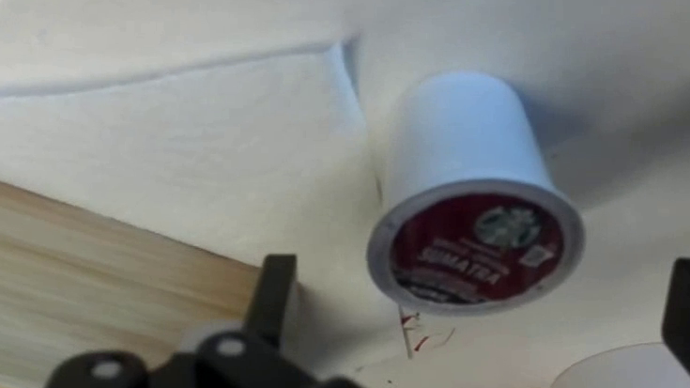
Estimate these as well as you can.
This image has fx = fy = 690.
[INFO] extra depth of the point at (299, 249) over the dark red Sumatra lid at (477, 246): 3 inches
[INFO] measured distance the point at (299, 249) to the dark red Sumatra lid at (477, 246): 3 inches
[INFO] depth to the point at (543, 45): 7 inches
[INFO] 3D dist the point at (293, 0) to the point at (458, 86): 2 inches
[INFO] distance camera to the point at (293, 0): 6 inches
